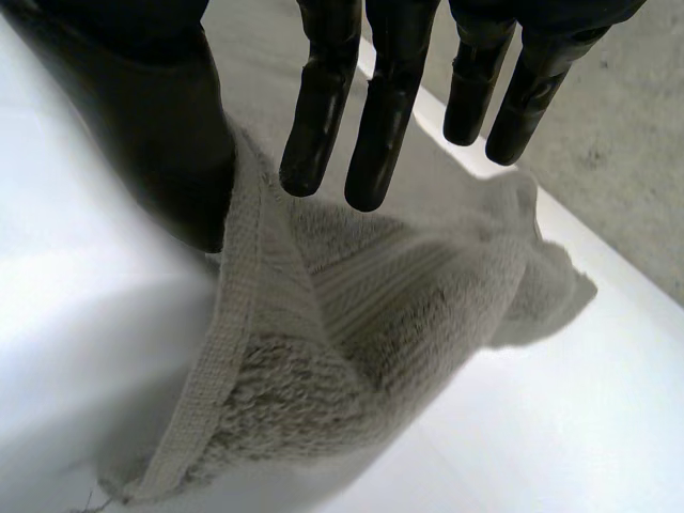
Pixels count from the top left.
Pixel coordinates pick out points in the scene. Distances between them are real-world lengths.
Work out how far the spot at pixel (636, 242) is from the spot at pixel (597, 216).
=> around 5.8 centimetres
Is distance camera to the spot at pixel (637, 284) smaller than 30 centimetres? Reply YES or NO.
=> NO
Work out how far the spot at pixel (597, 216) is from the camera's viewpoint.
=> around 58.6 centimetres
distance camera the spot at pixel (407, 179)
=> around 46.3 centimetres
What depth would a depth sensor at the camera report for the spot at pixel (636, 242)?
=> around 56.3 centimetres
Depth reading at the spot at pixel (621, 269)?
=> around 54.3 centimetres
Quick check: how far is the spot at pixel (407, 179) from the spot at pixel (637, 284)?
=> around 33.5 centimetres
